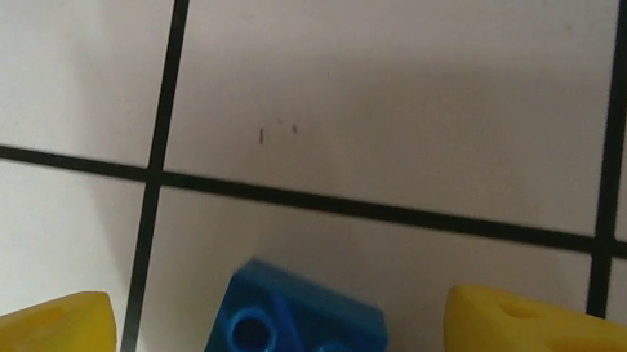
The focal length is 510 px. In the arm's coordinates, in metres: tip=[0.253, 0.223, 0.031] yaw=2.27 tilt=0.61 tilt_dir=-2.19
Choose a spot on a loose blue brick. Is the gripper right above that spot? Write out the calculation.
Loose blue brick: at (292, 329)
Where the gripper would land: (279, 312)
Error right in the picture ≈ 0.003 m
Error up in the picture ≈ -0.003 m
Picture right, in the arm's axes = (cos(yaw), sin(yaw)) = (cos(2.27), sin(2.27)) = (-0.644, 0.765)
Picture up, in the arm's axes = (-sin(yaw), cos(yaw)) = (-0.765, -0.644)
Move = error right × picture right + error up × picture up = 0.003 × (-0.644, 0.765) + (-0.003) × (-0.765, -0.644) = (0.000, 0.004) m
Target = tip + move = (0.253, 0.223) + (0.000, 0.004) = (0.253, 0.227) m
Distance to move = √(0.000² + 0.004²) = 0.004 m
Lined up (within 0.02 m)? 0.004 < 0.02, so yes
